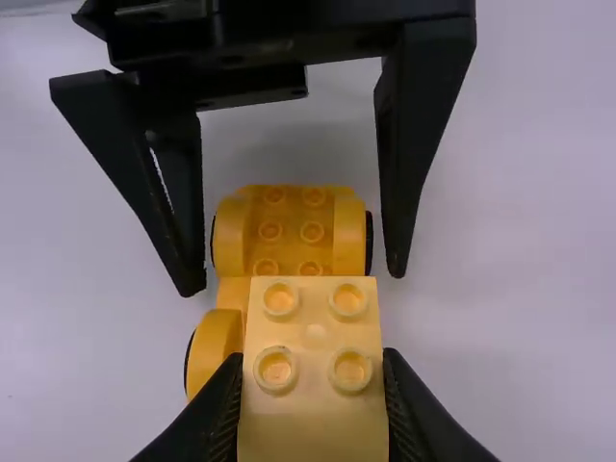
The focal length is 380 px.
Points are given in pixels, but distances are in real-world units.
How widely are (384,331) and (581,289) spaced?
0.083 meters

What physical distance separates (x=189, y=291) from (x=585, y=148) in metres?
0.196

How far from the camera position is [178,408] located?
13.9 centimetres

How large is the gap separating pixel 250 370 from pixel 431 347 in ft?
0.281

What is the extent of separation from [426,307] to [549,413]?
0.054 m

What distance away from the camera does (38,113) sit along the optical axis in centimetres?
21.5

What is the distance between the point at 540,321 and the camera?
146mm

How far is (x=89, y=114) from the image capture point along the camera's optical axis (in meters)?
0.107

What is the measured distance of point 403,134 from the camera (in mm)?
109

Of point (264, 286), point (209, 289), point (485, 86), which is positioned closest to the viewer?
point (264, 286)

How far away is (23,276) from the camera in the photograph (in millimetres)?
167

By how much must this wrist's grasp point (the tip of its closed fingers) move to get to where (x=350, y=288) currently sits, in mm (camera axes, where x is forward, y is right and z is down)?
(0, 10, -22)

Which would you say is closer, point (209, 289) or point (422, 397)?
point (422, 397)

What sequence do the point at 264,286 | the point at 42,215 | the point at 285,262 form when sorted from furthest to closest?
the point at 42,215 > the point at 285,262 > the point at 264,286

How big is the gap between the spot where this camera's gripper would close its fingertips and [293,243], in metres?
0.051

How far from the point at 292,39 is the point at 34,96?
0.200m

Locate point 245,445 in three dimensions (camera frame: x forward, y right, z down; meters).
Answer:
(0.079, -0.013, 0.044)

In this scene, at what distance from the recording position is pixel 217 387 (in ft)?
0.241

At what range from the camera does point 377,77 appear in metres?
0.213

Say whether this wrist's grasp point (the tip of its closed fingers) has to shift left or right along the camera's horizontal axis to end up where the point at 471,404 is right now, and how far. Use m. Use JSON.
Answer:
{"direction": "right", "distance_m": 0.057}

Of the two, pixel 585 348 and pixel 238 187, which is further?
pixel 238 187

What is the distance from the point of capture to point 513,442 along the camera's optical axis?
0.421ft

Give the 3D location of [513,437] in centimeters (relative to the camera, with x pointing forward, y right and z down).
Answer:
(12.9, 7.0, 7.0)

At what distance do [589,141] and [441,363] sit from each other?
13.7 cm

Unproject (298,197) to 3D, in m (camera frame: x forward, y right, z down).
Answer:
(0.140, -0.004, -0.014)

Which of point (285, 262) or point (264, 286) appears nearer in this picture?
point (264, 286)

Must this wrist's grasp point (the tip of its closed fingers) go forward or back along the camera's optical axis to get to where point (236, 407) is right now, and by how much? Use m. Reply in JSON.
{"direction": "back", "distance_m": 0.017}
